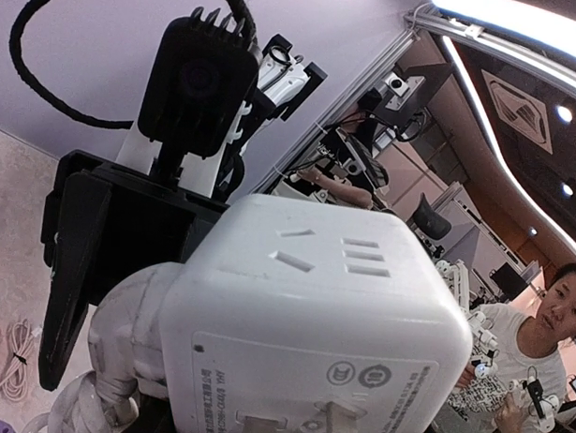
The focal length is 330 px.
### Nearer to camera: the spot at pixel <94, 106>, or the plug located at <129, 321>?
The plug located at <129, 321>.

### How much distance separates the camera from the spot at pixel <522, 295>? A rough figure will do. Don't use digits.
Two hundred fifty-seven centimetres.

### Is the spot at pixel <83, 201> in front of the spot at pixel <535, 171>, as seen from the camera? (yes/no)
Yes.

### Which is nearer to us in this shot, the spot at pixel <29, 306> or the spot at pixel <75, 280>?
The spot at pixel <75, 280>.

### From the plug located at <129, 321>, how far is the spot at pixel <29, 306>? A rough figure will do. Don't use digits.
Forty-one centimetres.

